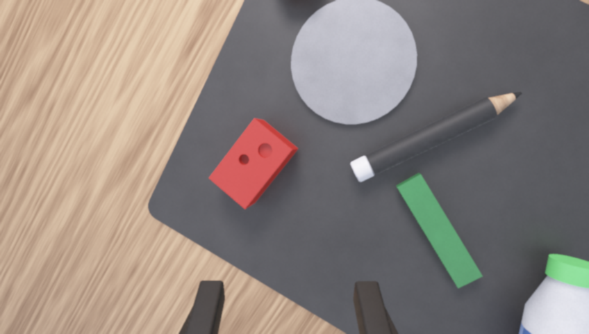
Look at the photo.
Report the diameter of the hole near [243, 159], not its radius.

0.9cm

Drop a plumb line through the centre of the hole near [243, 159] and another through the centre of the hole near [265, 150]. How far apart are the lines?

1.9cm

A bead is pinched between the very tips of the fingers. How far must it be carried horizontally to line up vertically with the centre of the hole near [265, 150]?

6.2cm

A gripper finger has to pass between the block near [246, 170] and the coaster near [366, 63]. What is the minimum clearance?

3.2cm

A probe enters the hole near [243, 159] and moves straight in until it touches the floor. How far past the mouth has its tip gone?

0.8cm

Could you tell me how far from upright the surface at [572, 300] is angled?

64°

